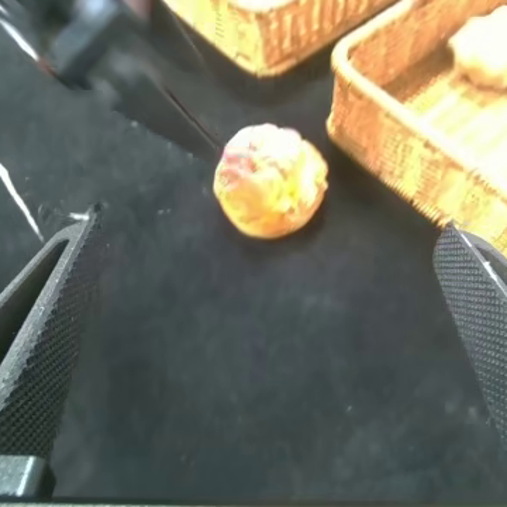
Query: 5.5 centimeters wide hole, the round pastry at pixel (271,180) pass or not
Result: No.
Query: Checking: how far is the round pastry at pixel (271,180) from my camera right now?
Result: 0.299 meters.
